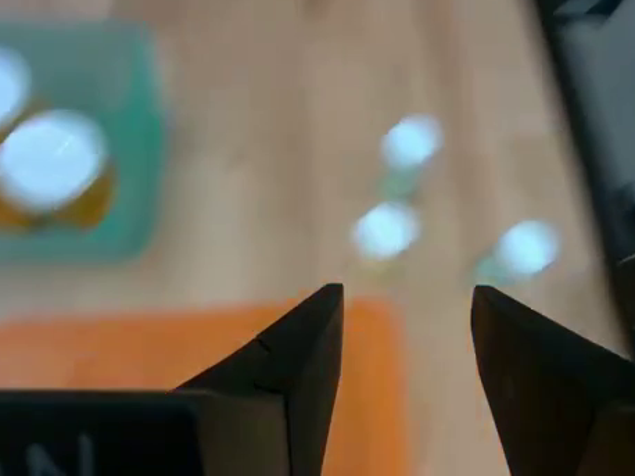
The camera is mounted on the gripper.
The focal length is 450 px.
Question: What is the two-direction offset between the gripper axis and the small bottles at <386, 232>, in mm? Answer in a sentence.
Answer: The in-plane displacement from the gripper axis to the small bottles at <386, 232> amounts to 2 millimeters left and 23 millimeters down.

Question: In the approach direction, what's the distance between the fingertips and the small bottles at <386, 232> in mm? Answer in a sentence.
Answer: For the fingertips to be even with the small bottles at <386, 232>, the arm must advance 116 millimeters.

